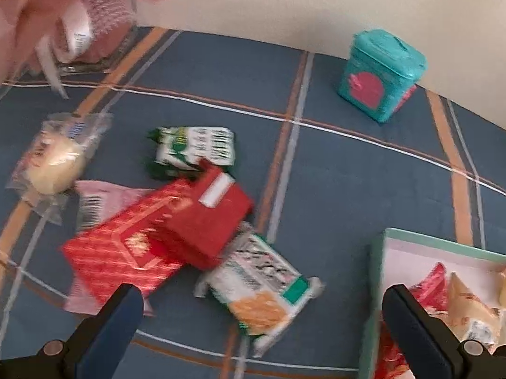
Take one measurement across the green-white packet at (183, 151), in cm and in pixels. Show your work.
Actual span ≈ 6.6 cm
Edges: (156, 152), (234, 151)
Span in the image = √((234 - 156)² + (152 - 151)²) = 78 px
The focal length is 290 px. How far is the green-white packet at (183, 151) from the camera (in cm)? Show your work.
Distance from the camera = focal length · actual span / span in the image = 290 · 6.6 / 78 = 24.5 cm
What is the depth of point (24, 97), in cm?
27.7
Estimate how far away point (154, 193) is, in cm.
20.2
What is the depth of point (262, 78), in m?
0.322
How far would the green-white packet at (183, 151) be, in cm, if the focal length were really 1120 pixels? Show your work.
Distance from the camera = focal length · actual span / span in the image = 1120 · 6.6 / 78 = 94.8 cm
